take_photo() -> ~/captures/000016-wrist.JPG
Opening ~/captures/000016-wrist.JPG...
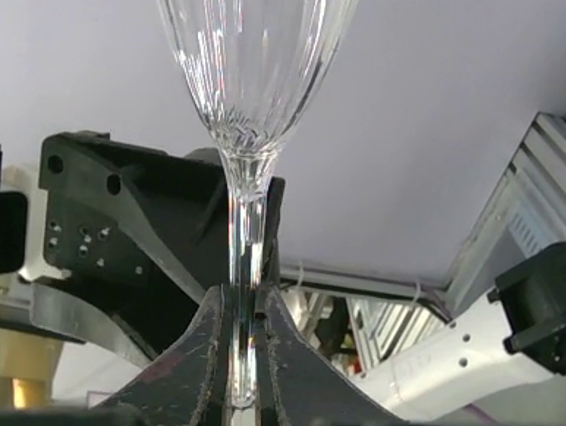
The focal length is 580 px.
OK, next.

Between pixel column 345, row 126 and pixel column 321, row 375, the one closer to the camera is pixel column 321, row 375.
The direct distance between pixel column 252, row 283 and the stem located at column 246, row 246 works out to 11mm.
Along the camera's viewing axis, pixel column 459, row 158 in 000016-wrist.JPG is 724mm out.
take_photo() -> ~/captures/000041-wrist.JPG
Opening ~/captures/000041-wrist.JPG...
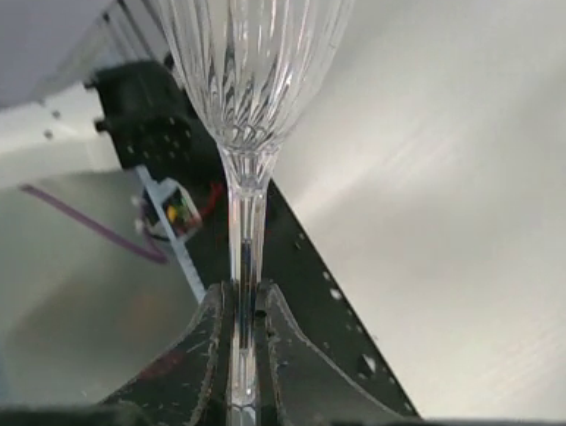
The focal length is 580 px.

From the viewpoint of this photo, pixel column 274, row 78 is 110mm away.
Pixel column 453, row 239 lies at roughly 449mm from the camera.
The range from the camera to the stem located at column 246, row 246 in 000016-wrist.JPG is 129mm.
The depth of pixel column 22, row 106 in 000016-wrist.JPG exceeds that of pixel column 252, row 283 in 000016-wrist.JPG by 504mm.
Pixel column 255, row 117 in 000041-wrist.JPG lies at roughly 113mm from the camera.
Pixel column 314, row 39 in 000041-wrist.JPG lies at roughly 109mm from the camera.
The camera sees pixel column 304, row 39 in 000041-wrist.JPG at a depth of 108mm.
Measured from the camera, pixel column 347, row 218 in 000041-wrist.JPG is 502mm away.
